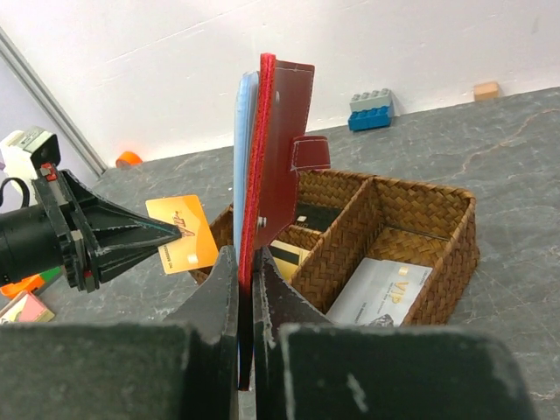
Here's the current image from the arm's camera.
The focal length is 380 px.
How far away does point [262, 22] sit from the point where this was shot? around 24.8 inches
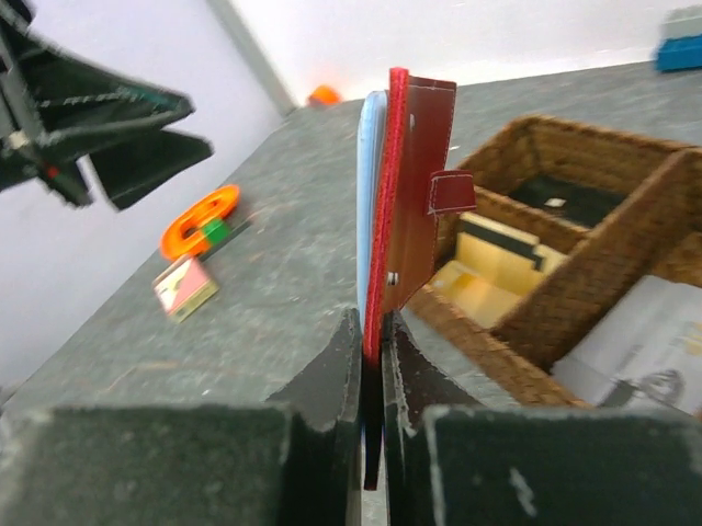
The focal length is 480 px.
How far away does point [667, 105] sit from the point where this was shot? around 17.6 inches
